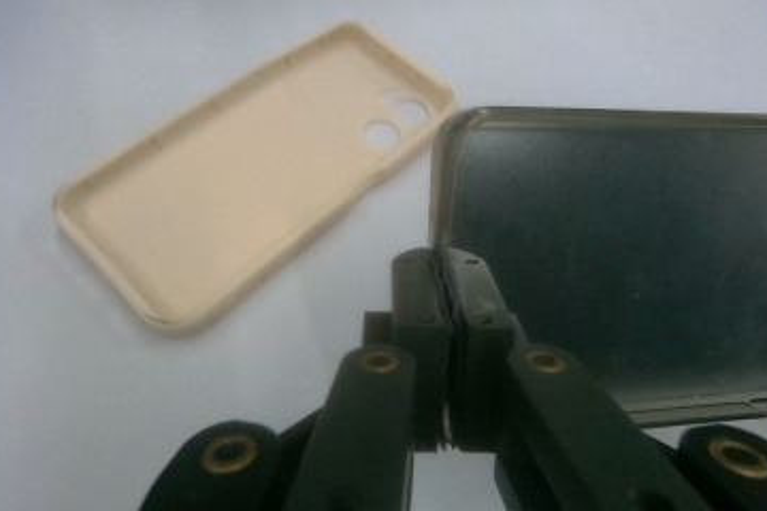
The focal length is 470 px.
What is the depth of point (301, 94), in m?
0.226
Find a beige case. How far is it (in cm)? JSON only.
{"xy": [190, 216], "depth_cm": 19.2}
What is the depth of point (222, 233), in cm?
19.0
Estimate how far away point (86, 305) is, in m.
0.171
